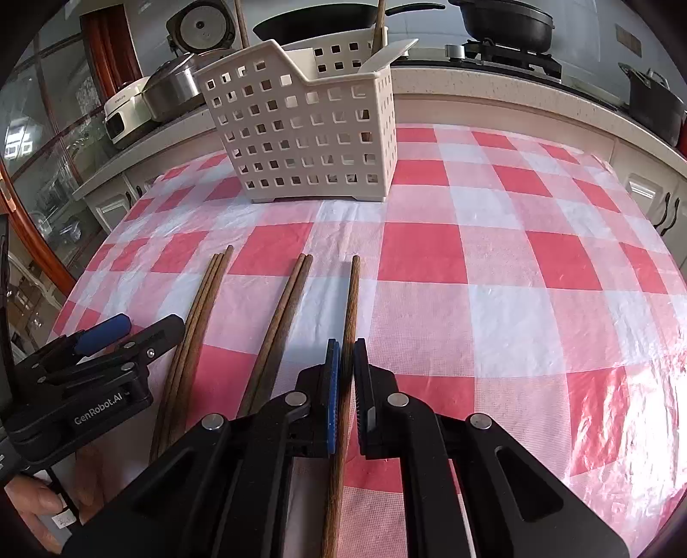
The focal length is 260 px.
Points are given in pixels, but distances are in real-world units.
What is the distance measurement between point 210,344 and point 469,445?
15.0 cm

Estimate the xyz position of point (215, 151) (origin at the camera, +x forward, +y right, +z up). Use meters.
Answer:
(0.426, -0.252, 0.258)

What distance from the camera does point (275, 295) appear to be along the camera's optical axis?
6.55 inches

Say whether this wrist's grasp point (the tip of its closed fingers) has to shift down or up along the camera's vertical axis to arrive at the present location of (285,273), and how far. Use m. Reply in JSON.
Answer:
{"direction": "up", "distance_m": 0.044}

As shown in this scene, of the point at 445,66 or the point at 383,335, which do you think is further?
the point at 445,66

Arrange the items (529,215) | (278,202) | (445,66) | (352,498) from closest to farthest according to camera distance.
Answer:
(352,498) → (529,215) → (278,202) → (445,66)

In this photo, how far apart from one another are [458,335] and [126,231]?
1.469ft

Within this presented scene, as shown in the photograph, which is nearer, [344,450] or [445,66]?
[344,450]

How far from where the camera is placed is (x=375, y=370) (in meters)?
0.094

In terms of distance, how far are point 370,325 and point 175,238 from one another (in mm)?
232

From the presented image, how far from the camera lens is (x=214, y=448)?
0.174ft

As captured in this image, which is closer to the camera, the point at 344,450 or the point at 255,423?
the point at 255,423

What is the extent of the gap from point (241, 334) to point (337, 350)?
7.2 centimetres

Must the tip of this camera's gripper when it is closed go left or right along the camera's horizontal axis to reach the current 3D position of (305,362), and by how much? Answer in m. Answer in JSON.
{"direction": "left", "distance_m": 0.021}

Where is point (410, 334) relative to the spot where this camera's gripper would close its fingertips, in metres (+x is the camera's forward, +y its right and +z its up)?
(0.005, 0.033, 0.010)

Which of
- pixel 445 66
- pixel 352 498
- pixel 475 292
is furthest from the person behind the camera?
pixel 445 66

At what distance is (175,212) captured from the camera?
288 mm

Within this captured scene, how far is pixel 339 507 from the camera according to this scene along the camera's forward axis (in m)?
0.083

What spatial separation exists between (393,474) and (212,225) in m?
0.257

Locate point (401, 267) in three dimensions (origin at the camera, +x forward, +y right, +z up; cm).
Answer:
(16.4, 3.5, 1.1)

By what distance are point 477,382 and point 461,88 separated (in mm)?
360

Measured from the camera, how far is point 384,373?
91 millimetres

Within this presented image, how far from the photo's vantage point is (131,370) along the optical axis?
0.085 m

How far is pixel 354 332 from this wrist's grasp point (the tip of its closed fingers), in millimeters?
14

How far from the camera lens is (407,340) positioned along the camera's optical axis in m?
0.132

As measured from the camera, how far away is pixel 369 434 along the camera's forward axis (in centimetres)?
6.5

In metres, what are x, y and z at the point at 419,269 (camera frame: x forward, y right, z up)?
(0.160, 0.046, 0.009)
